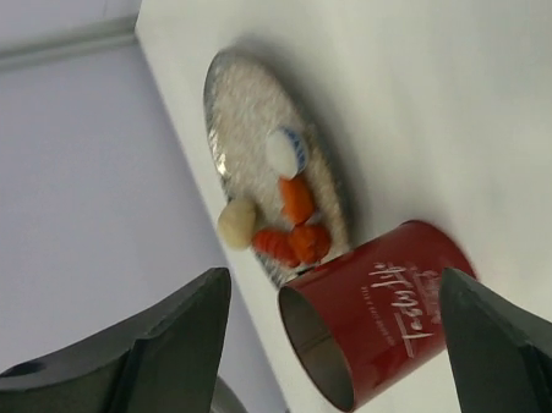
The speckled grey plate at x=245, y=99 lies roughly 0.35 m from the fingertips.
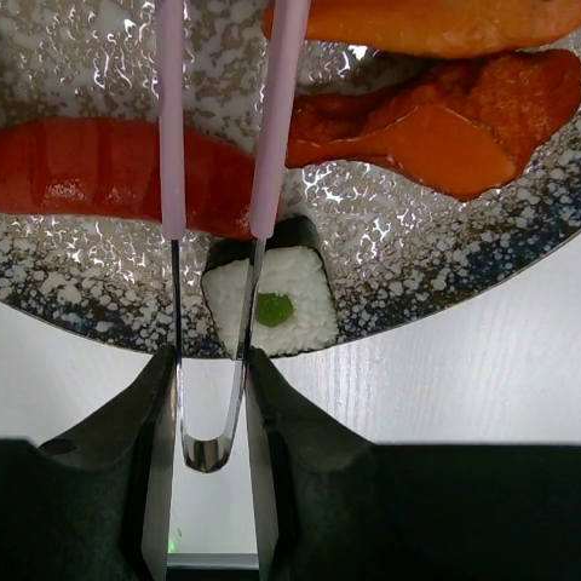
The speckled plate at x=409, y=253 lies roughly 0.08 m from the fingertips.
